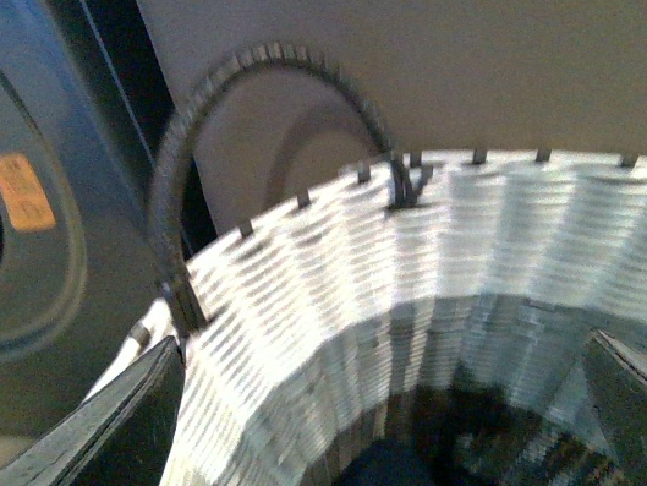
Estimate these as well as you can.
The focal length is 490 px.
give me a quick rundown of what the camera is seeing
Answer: The view looks down into a large woven basket with a white upper band, a grey band below it and a dark handle on the rim. Something dark sits at the bottom, and black gripper fingers show at the lower left and right edges. Behind it are a plain brownish-grey surface and a dark bluish-grey surface with an orange patch.
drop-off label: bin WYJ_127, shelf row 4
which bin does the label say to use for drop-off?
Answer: The label says to use bin WYJ_127.
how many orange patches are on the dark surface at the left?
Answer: There is one orange patch.
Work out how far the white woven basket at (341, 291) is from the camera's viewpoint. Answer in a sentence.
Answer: The white woven basket at (341, 291) lies at roughly 30 cm from the camera.
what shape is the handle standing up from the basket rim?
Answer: A curved arch
